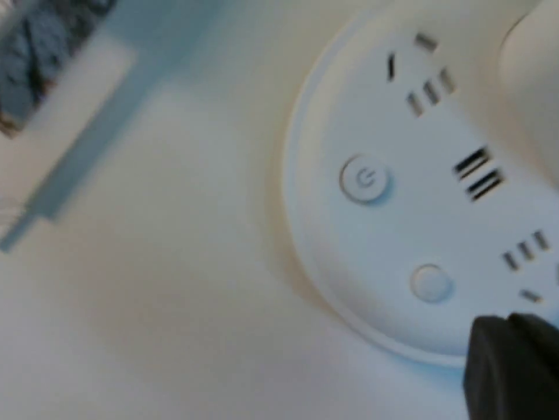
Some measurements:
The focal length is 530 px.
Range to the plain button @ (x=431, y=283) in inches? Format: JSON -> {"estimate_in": 6.9}
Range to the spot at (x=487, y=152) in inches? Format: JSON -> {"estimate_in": 6.8}
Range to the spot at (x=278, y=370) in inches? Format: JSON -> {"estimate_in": 8.1}
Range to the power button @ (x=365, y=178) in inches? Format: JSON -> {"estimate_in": 6.7}
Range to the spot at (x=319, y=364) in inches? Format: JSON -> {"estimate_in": 8.1}
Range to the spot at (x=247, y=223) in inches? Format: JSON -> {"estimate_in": 8.0}
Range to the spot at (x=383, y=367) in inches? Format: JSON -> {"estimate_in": 8.2}
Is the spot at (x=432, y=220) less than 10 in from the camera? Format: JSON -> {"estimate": true}
